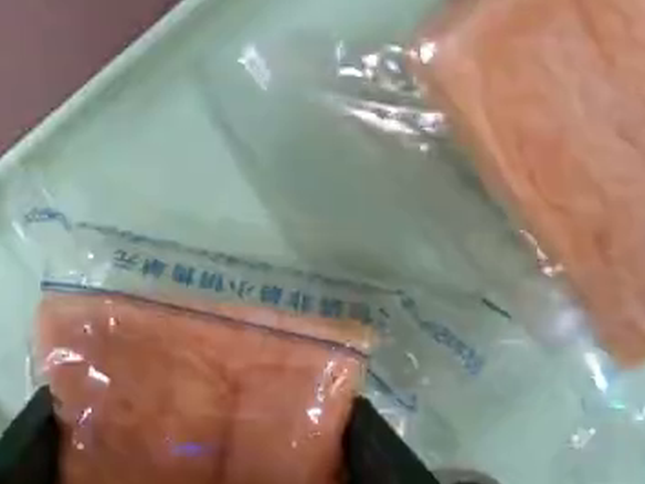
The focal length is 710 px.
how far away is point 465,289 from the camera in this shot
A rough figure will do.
18 cm or so.
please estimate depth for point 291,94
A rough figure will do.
I'd say 17 cm.
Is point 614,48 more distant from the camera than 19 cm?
no
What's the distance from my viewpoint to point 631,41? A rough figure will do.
It's about 12 cm away.
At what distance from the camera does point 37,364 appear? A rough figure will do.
14 cm or so.
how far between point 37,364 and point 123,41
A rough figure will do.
About 8 cm apart.
